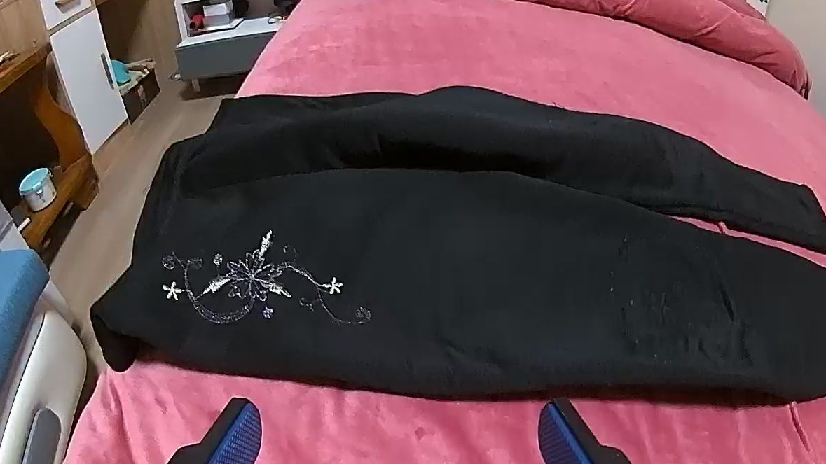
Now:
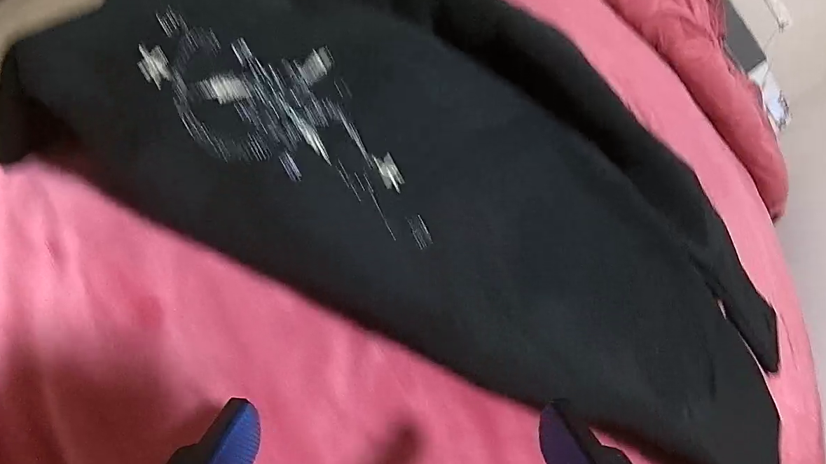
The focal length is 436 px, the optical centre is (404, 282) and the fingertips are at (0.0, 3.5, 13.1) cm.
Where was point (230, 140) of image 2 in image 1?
[228, 313]
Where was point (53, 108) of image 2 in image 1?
[130, 334]
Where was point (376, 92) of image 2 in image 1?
[313, 236]
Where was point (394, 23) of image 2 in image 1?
[314, 178]
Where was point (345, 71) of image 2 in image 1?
[288, 238]
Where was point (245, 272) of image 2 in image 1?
[262, 380]
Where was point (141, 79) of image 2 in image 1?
[169, 300]
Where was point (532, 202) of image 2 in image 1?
[454, 252]
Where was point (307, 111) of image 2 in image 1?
[269, 275]
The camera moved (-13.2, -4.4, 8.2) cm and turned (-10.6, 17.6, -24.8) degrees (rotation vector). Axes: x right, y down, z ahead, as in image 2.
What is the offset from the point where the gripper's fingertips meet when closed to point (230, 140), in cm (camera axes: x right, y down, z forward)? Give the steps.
In image 1: (228, 313)
Lens distortion: large, but it has little effect on this depth
Corrected for the turn = (228, 313) rotated by (10.6, -17.6, 24.8) degrees = (65, 104)
Parallax in x = 65 − 230 = -165 px
Pixels from centre = 65 − 404 = -339 px
Depth = (focal length × move right − pixels from centre × move ahead) / parallax = (436 × (-13.2) − (-339) × 8.2) / (-165) = (-5755.2 − (-2779.8)) / (-165) = -2975.4 / (-165) = 18.0 cm
Right of the camera ≈ -8.0 cm
Down from the camera ≈ -6.5 cm
From the fingertips = (right, down, depth) − fingertips = (-8.0, -6.5, 18.0) − (0.0, 3.5, 13.1) = (-8.0, -10.0, 4.9) cm
Between the fingers? no
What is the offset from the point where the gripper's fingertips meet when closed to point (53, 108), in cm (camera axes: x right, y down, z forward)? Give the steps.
In image 1: (130, 334)
Lens distortion: too large to triangulate
Depth by eye ≈ 14.1 cm
Right of the camera ≈ -16.4 cm
Down from the camera ≈ -8.2 cm
From the fingertips = (right, down, depth) − fingertips = (-16.4, -8.2, 14.1) − (0.0, 3.5, 13.1) = (-16.4, -11.7, 1.0) cm
Between the fingers? no
